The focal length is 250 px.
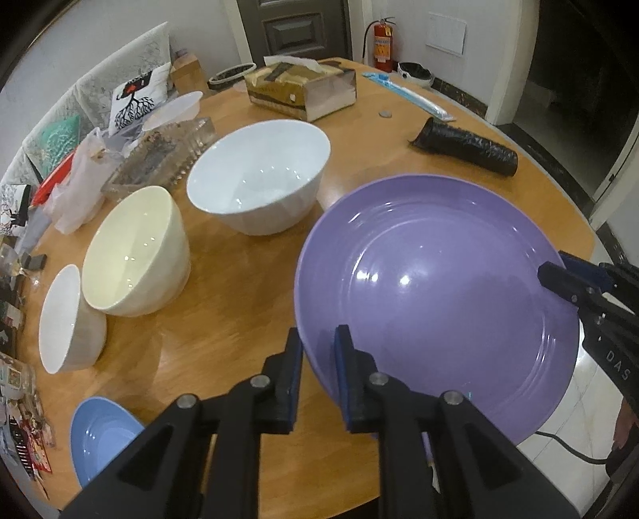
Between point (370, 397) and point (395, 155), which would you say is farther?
point (395, 155)

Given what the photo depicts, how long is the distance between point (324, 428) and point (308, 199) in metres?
0.165

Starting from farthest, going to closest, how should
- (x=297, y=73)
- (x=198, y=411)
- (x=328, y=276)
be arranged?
(x=297, y=73), (x=328, y=276), (x=198, y=411)

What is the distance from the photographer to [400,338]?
0.151 m

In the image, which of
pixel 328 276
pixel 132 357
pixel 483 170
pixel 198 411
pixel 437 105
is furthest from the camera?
pixel 437 105

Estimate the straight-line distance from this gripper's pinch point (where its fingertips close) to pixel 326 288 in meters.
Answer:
0.031

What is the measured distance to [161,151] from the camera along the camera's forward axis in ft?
1.023

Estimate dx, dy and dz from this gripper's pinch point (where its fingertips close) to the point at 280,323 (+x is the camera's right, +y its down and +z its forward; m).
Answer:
(-0.028, 0.005, 0.048)

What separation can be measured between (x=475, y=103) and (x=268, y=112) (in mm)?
1550

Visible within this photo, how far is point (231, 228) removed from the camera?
225 mm

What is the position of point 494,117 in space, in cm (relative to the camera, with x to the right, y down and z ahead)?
(108.5, -93.9, 98.5)

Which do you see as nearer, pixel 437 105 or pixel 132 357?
pixel 132 357

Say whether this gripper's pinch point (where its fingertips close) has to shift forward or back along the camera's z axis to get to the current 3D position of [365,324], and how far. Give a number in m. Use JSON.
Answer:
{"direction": "forward", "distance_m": 0.022}

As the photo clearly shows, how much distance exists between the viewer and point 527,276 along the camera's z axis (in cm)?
14.1

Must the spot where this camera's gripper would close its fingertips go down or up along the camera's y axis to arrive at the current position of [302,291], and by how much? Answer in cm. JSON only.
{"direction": "up", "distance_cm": 2.3}

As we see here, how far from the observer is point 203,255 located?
0.215 metres

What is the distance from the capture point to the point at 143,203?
0.614 ft

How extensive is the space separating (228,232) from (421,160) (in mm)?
225

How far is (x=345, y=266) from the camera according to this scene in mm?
164

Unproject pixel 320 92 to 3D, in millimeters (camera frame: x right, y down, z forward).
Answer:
(2, -234, 262)

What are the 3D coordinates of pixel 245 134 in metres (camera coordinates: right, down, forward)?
(-0.071, -0.132, 0.205)

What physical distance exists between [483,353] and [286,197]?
17.1 centimetres

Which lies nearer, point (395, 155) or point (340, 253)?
point (340, 253)

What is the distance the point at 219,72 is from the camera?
111.7cm

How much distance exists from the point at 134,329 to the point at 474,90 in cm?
188.6

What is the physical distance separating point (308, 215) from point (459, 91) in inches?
68.14

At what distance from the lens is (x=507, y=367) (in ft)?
0.402
